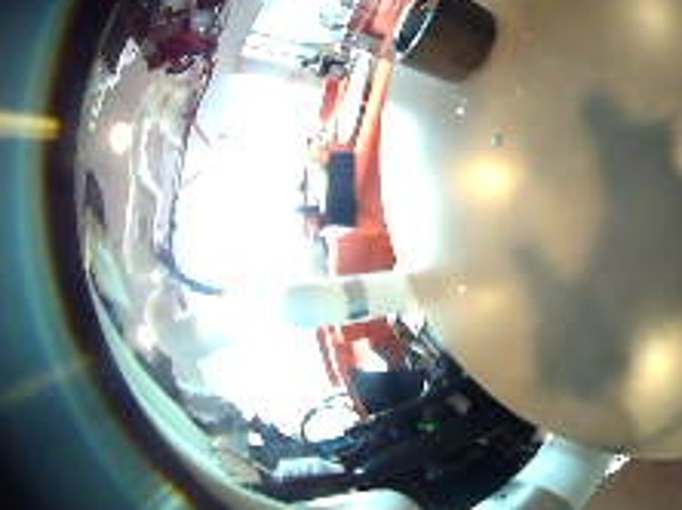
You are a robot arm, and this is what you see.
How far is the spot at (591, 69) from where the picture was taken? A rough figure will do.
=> 58mm
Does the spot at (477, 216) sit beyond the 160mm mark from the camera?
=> yes
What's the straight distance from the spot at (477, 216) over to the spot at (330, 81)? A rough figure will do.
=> 3835mm
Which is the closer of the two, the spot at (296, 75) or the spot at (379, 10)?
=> the spot at (379, 10)
